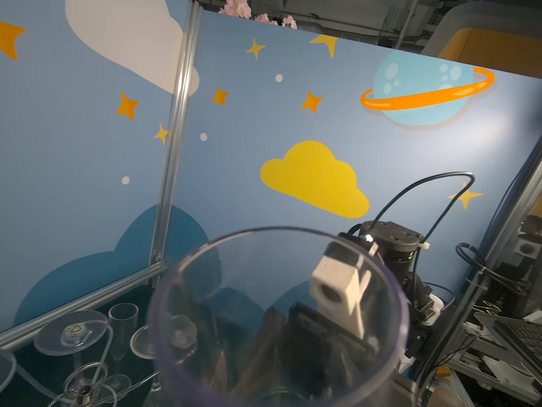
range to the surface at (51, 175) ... 0.52 metres.
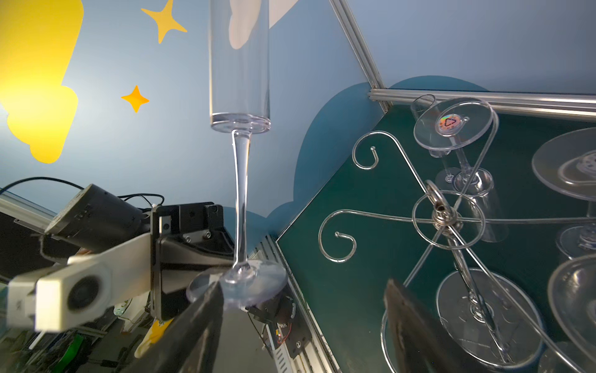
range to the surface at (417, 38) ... 0.60 metres.
